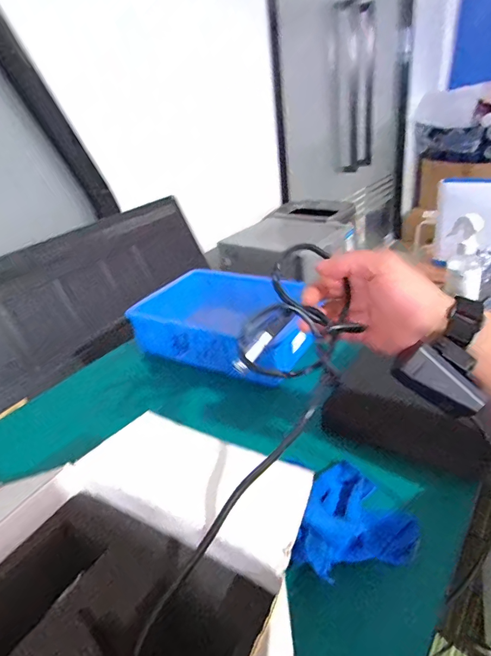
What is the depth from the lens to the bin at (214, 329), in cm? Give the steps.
Opposite edges: (134, 305), (306, 352)
Real size parallel to the image plane ≈ 30.6 cm
Apparent size = √((306 - 134)² + (352 - 305)²) = 178 px
Focal length ≈ 420 px
Depth = focal length × real size / apparent size = 420 × 30.6 / 178 = 72.2 cm
